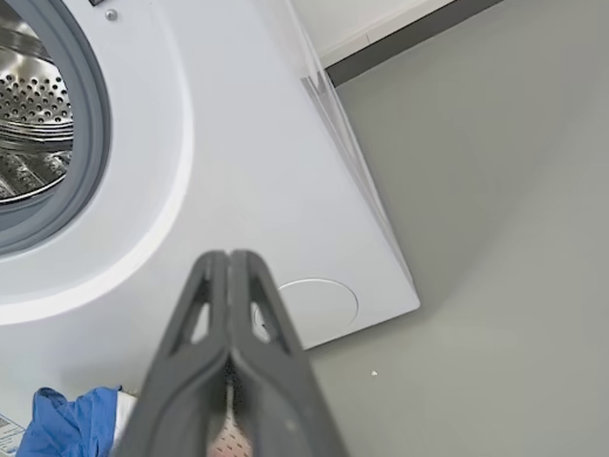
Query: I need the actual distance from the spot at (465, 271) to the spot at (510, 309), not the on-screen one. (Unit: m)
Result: 0.077 m
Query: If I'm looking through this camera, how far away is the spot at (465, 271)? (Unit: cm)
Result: Looks like 71.6 cm.
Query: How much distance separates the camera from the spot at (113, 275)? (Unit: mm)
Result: Around 576 mm.
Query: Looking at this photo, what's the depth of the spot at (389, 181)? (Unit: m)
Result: Roughly 0.877 m from the viewpoint.
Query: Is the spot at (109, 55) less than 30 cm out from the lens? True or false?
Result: false
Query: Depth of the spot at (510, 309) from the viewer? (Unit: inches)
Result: 25.9 in from the camera.
